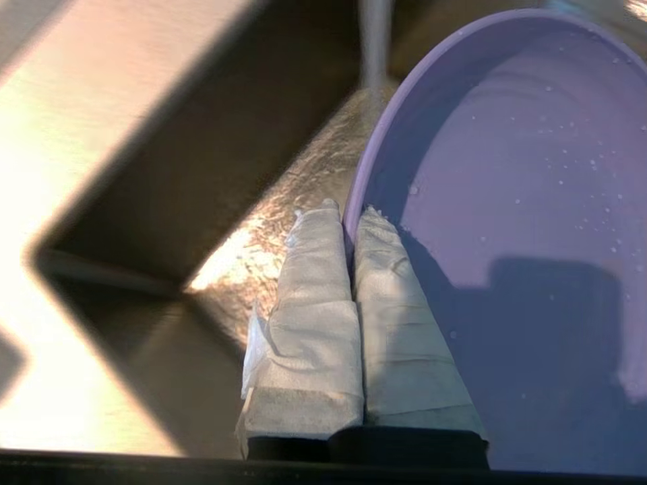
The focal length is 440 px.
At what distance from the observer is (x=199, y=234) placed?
19.12 inches

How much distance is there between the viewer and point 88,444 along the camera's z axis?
0.288 meters

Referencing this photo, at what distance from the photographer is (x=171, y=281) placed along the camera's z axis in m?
0.493

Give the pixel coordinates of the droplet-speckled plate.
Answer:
[542,202]

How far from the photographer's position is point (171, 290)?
0.492 metres
